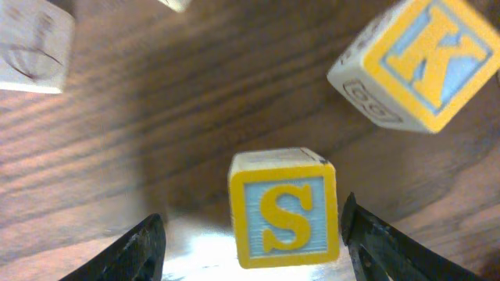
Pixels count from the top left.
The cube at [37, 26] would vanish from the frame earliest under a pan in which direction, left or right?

right

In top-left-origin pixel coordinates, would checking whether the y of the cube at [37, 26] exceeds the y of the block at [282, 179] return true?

no

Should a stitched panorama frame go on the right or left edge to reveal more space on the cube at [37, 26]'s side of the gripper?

left

